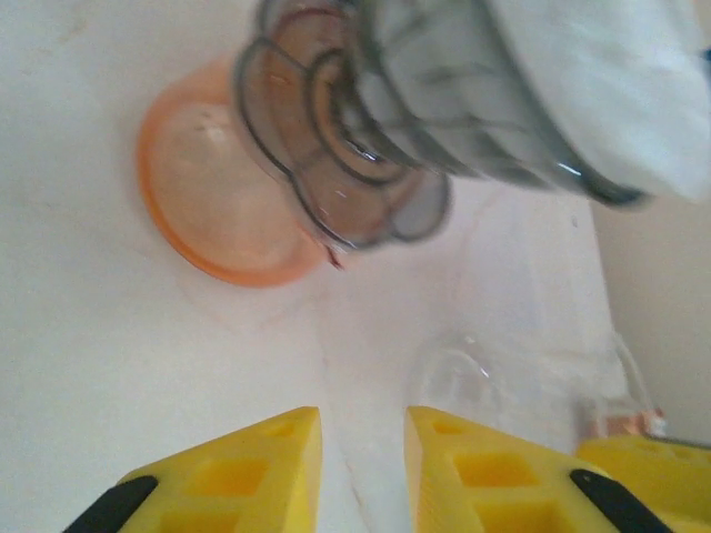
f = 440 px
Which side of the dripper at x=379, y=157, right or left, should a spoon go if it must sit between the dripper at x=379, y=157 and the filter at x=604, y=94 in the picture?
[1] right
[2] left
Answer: 1
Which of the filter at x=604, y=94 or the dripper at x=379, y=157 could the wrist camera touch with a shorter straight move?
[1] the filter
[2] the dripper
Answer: 1
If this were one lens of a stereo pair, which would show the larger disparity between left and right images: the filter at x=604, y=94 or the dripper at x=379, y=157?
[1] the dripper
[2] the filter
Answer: 2
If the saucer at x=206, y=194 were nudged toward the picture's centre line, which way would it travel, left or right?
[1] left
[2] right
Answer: 2
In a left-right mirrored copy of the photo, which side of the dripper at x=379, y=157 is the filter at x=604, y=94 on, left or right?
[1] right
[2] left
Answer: 2
